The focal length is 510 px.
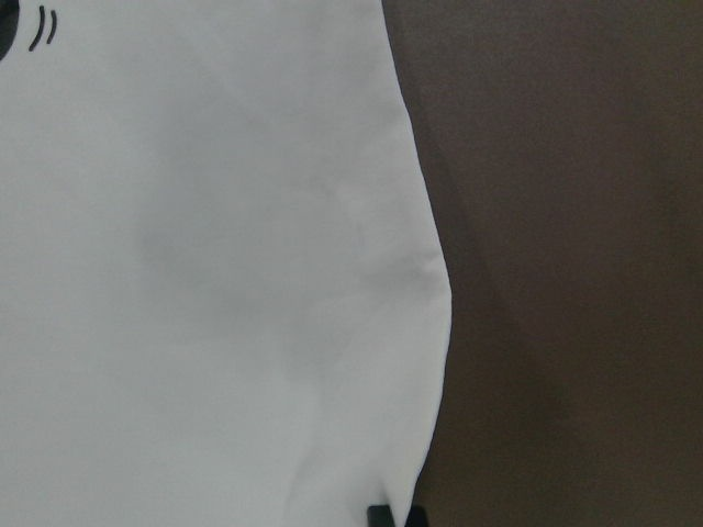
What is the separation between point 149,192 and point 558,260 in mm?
175

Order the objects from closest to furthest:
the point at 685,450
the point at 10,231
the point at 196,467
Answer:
the point at 685,450 → the point at 196,467 → the point at 10,231

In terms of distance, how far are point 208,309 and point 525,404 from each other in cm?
13.5

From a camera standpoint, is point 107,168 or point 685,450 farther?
point 107,168

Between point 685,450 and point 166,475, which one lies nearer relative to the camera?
point 685,450

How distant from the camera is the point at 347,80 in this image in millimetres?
215

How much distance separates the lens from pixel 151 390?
0.22 metres

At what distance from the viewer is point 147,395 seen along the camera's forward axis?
21.7 centimetres

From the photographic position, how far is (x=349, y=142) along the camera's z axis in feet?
0.70

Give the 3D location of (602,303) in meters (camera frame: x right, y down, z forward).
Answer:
(0.097, 0.016, 0.197)

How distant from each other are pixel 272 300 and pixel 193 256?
0.132 ft

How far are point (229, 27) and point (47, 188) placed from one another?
0.11 m

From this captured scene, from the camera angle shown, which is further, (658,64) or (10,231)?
(10,231)

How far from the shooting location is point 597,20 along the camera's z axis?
0.20 m

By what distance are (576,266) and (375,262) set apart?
0.08 m

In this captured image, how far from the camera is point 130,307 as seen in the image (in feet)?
0.73

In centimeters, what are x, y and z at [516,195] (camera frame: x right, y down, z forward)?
(6.6, -2.7, 20.5)

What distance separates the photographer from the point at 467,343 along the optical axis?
0.666ft

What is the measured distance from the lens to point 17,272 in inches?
9.08

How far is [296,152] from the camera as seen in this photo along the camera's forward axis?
0.708 ft

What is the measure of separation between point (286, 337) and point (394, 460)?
6.5 cm

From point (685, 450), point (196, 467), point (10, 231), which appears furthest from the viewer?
point (10, 231)

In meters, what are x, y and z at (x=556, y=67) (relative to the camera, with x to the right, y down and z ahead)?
(0.083, -0.079, 0.206)
